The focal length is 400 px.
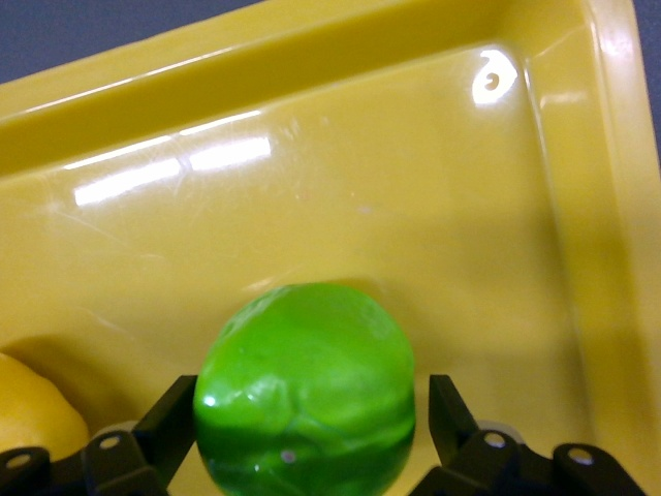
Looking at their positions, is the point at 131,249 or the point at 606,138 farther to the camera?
the point at 131,249

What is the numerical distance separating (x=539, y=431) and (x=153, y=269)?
0.186 metres

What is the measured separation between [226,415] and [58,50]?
17.0 centimetres

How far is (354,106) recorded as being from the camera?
16.3cm

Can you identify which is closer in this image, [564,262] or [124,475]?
[124,475]

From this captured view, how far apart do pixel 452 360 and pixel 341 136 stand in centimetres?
10.7

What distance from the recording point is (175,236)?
0.579ft

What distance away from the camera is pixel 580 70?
0.135 meters

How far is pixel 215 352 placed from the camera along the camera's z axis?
0.430 feet

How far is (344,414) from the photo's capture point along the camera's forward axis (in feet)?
0.382

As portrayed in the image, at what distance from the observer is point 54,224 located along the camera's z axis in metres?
0.180

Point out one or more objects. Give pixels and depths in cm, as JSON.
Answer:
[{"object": "apple", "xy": [307, 391], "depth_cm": 11.7}]

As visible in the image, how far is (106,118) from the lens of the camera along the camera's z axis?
6.11 inches

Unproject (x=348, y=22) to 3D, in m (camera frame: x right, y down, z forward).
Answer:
(0.005, -0.077, 0.134)

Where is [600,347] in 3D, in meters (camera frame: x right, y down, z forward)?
(0.107, 0.039, 0.159)

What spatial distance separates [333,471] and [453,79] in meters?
0.148

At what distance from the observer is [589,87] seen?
5.25 inches

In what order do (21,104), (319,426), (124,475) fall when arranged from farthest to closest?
(21,104)
(319,426)
(124,475)
